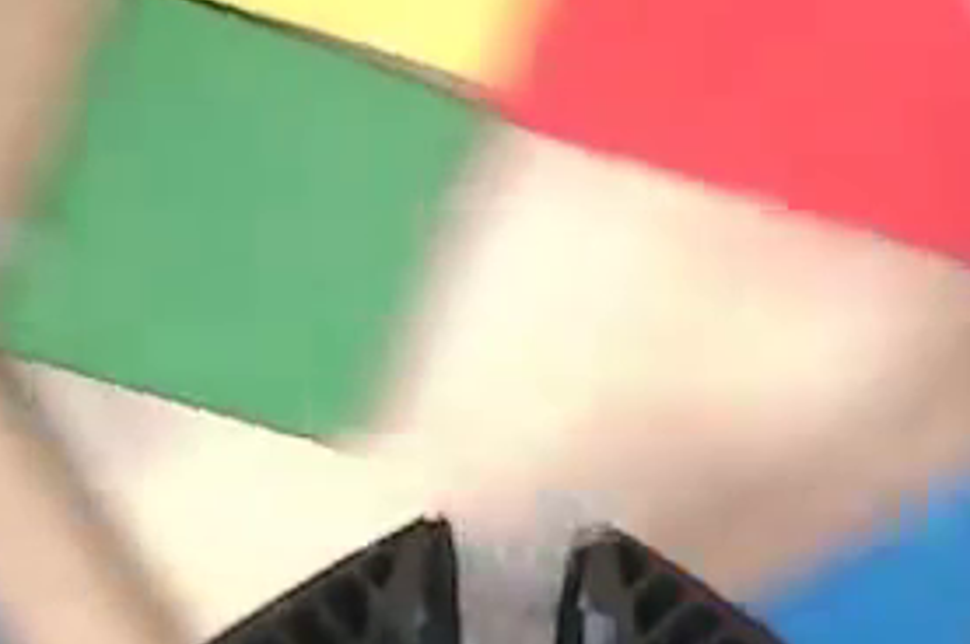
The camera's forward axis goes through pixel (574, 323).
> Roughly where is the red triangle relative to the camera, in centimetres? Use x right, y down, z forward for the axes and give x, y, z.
(2.2, -3.1, 15.5)
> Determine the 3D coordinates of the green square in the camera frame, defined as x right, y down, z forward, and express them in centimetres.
(-3.2, -1.1, 14.7)
